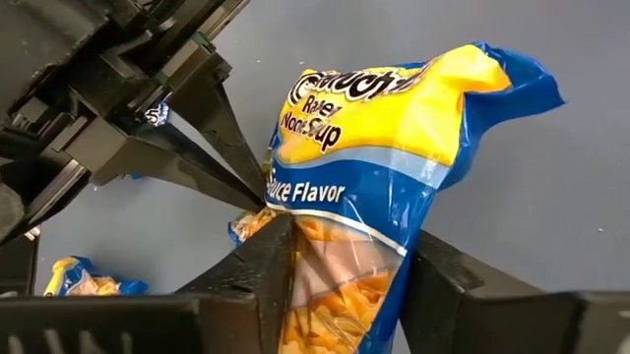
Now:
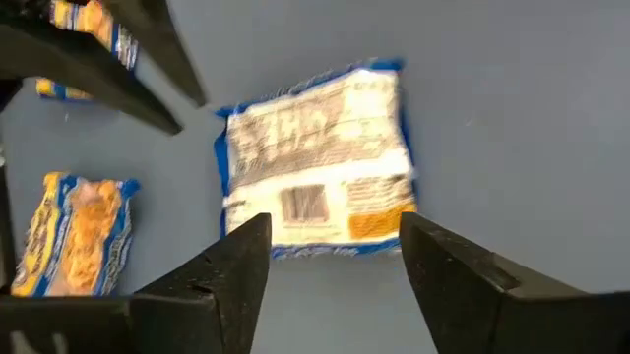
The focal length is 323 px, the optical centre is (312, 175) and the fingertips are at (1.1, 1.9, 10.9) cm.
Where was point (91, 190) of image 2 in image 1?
[93, 287]
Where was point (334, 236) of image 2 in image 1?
out of view
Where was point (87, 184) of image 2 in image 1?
[90, 279]
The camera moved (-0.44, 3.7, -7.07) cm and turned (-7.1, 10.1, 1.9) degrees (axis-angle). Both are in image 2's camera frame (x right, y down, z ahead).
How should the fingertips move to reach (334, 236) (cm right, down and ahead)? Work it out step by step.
In image 1: out of view, so can't triangulate
Estimated depth ≈ 17.4 cm
Right of the camera = (x - centre x) × depth / focal length = (334 - 312) × 17.4 / 323 = 1.2 cm
Down from the camera = (y - centre y) × depth / focal length = (236 - 175) × 17.4 / 323 = 3.3 cm
From the fingertips = (right, down, depth) - fingertips = (1.2, 3.3, 17.4) - (1.1, 1.9, 10.9) = (0.1, 1.4, 6.5) cm
If I closed now, would that point be between the fingertips? no
